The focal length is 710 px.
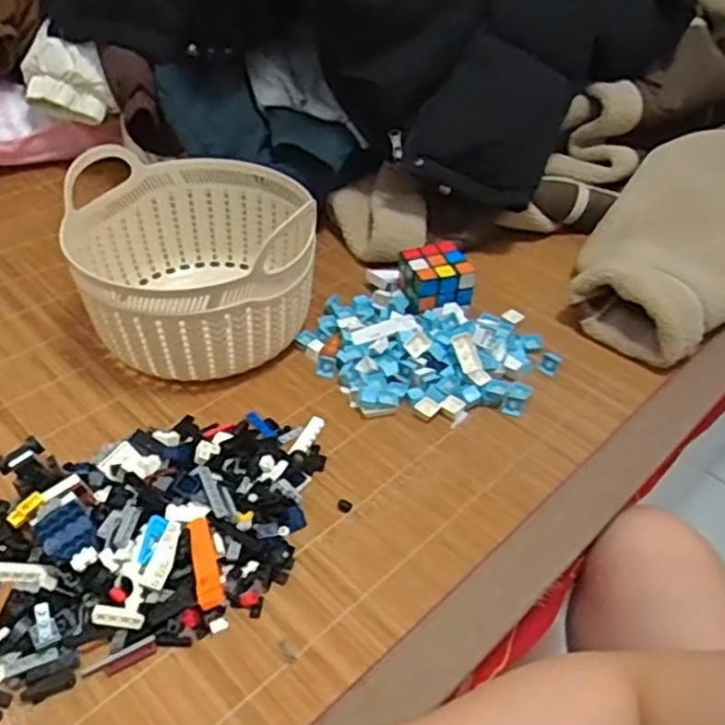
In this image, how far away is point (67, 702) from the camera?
445mm

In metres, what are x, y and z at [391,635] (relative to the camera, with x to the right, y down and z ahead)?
(0.020, 0.187, 0.486)

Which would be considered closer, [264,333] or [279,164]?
[264,333]

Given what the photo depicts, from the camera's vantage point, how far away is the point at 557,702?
307 mm

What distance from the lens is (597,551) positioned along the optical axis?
1.862ft

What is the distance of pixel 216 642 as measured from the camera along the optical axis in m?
0.48

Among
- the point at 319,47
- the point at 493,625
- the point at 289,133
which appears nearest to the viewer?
the point at 493,625

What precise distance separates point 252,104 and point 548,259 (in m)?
0.39

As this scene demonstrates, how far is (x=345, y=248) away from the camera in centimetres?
84.4

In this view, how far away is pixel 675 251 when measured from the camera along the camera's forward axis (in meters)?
0.80

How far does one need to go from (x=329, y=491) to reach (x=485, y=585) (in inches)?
5.61

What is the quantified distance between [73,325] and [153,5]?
38.7cm

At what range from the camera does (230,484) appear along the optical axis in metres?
0.55

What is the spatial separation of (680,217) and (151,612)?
2.291 feet

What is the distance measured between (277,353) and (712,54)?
2.607 feet

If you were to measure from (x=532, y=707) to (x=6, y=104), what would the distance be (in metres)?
0.93

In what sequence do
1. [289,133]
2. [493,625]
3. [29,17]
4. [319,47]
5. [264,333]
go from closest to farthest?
[493,625]
[264,333]
[319,47]
[289,133]
[29,17]

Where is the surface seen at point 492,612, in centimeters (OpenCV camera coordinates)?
(9.2, 17.7, 50.1)

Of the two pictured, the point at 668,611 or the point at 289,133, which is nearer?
the point at 668,611

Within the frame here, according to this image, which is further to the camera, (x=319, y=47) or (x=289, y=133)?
(x=289, y=133)

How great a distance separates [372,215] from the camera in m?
0.82

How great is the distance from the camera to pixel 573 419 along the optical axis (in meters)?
0.64

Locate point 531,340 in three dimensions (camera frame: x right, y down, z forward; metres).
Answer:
(0.171, -0.022, 0.715)
